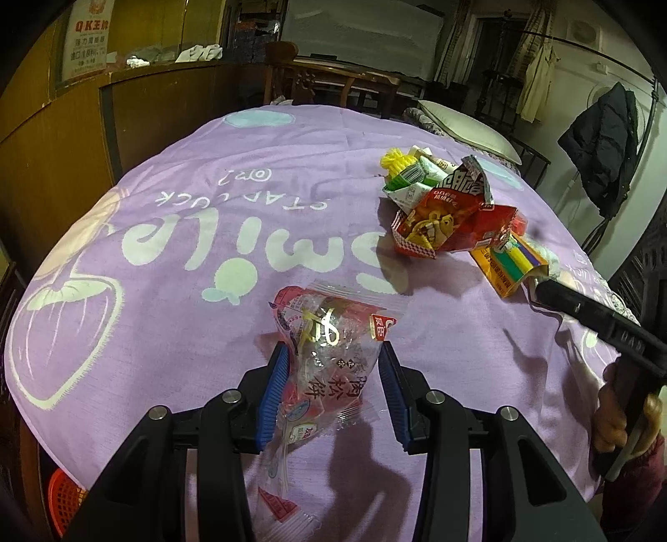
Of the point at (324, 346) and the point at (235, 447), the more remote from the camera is the point at (324, 346).
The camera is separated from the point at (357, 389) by 0.11 meters.
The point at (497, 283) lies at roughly 0.21 meters from the camera.
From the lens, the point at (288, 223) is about 0.21 meters away.
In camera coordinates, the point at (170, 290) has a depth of 0.15 meters.
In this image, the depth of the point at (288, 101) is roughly 0.97 meters.
